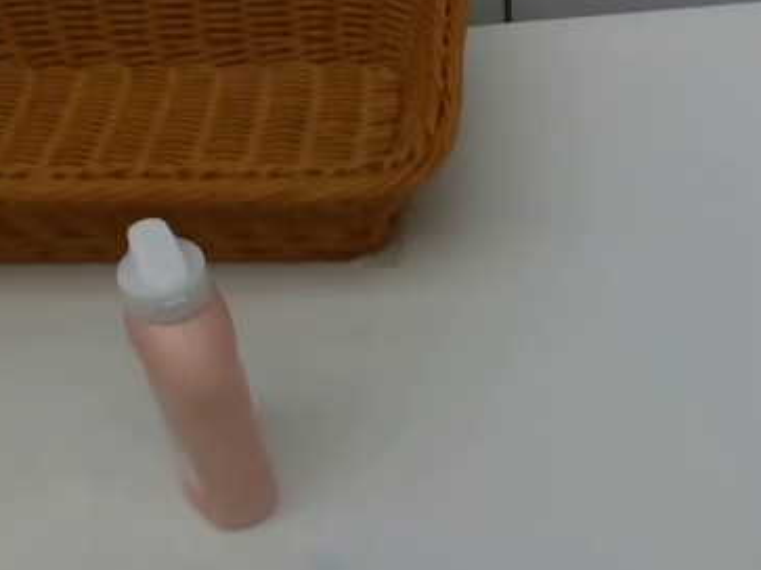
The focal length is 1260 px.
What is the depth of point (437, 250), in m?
0.556
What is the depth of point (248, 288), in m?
0.550
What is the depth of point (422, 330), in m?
0.524
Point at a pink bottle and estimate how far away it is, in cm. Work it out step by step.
Pixel: (200, 378)
Opposite edges: (152, 389), (239, 357)
Size in the image = sqrt((239 - 152)**2 + (389 - 357)**2) = 93 px
Physical size ~ 2.9 cm
Distance from the camera = focal length * physical size / size in the image = 1260 * 2.9 / 93 = 39.3 cm
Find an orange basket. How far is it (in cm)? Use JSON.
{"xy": [439, 55], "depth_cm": 55.7}
